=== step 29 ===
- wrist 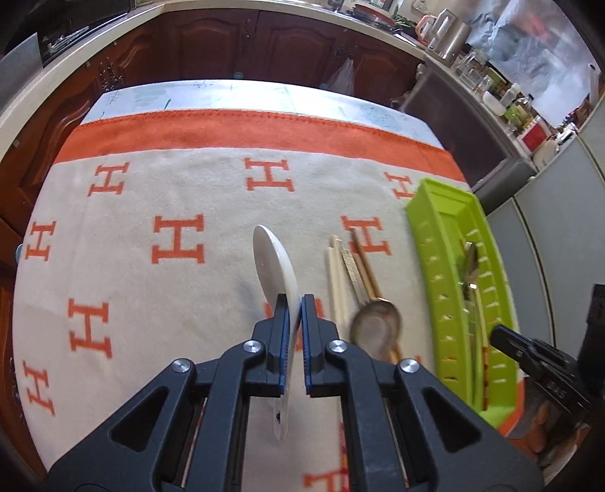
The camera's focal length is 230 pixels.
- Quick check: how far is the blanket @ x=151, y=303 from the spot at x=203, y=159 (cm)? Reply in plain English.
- The straight-line distance between the blanket @ x=151, y=303 and the spot at x=203, y=159 is 14.9 cm.
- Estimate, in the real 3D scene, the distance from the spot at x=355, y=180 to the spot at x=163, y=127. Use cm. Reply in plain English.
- The real-world distance between the spot at x=355, y=180 and the spot at x=163, y=127 is approximately 23.9 cm.
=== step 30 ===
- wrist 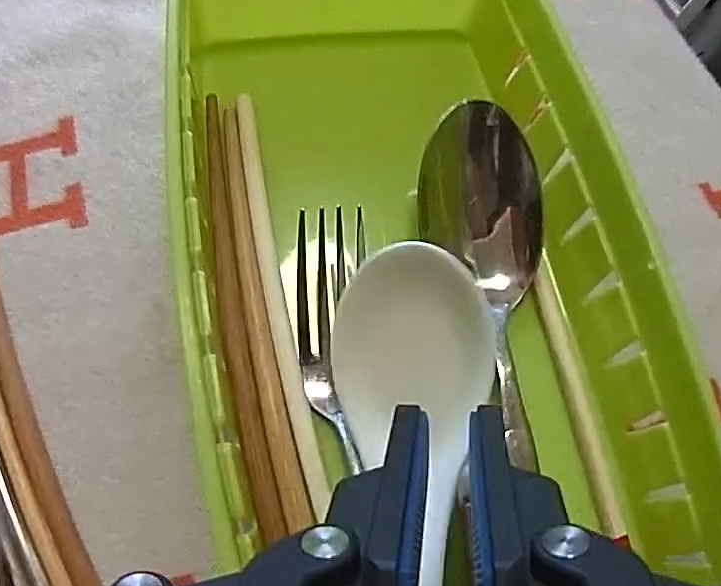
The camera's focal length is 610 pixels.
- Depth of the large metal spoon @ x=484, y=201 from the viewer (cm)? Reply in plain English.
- Looking through the camera, the large metal spoon @ x=484, y=201 is about 16.7 cm away.
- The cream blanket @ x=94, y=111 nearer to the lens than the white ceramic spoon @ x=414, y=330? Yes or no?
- No.
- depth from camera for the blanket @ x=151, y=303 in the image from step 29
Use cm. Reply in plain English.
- The distance from the camera to the blanket @ x=151, y=303 in the image from step 29 is 14.6 cm.
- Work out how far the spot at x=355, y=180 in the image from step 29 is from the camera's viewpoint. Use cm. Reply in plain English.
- Judging by eye, the spot at x=355, y=180 in the image from step 29 is 25.5 cm from the camera.
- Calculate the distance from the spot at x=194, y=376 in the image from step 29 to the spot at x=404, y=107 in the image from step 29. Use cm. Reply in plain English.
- From the spot at x=194, y=376 in the image from step 29 to the spot at x=404, y=107 in the image from step 29 it is 118.5 cm.
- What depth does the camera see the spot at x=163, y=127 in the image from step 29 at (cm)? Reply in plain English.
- The range from the camera to the spot at x=163, y=127 in the image from step 29 is 22.5 cm.
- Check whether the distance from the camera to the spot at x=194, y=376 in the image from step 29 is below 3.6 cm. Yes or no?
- No.
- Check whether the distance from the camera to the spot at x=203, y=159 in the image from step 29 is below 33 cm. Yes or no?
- Yes.
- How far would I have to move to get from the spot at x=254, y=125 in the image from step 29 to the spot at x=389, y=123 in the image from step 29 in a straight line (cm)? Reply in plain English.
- The real-world distance between the spot at x=254, y=125 in the image from step 29 and the spot at x=389, y=123 in the image from step 29 is approximately 25.7 cm.
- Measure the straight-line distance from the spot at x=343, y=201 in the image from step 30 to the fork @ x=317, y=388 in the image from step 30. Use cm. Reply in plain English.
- A string stretched from the spot at x=343, y=201 in the image from step 30 to the fork @ x=317, y=388 in the image from step 30 would measure 6.0 cm.
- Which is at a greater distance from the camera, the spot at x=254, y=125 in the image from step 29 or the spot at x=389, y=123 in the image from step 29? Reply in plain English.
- Comparing how far the spot at x=254, y=125 in the image from step 29 and the spot at x=389, y=123 in the image from step 29 are from the camera, the farther is the spot at x=389, y=123 in the image from step 29.
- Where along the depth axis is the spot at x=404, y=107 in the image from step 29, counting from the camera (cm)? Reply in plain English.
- The spot at x=404, y=107 in the image from step 29 has a depth from the camera of 88.3 cm.
